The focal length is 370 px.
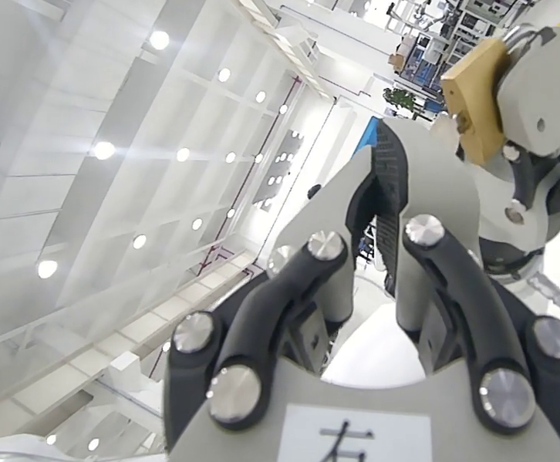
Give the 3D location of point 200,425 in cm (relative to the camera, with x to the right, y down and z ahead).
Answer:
(-1.4, 3.4, 7.6)

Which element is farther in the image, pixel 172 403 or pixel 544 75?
pixel 544 75

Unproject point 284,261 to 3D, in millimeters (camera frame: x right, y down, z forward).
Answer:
(1, 7, 101)

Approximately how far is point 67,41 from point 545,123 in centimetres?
413.9

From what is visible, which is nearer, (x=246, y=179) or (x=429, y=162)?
(x=429, y=162)

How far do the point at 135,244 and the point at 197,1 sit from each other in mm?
3598

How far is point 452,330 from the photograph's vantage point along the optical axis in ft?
0.28

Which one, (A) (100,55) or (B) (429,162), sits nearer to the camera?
(B) (429,162)

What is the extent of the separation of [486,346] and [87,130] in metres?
4.67

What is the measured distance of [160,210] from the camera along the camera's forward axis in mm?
6086

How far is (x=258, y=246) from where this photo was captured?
25.467ft

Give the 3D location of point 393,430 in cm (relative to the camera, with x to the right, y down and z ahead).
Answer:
(1.9, 3.4, 6.8)

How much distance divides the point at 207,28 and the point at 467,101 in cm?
548.8

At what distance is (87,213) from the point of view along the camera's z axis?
489.3 centimetres

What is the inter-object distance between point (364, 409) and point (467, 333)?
27 mm

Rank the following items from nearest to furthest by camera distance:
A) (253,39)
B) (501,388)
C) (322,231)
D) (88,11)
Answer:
(501,388)
(322,231)
(88,11)
(253,39)

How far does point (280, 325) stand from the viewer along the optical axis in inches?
3.42

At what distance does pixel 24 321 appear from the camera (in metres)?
5.03

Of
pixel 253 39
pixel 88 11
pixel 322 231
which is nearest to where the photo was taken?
pixel 322 231

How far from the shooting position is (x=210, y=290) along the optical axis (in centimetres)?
744.9

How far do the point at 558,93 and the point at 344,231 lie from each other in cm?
12.7

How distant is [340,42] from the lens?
4965mm

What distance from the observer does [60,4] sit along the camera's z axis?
3.22 meters
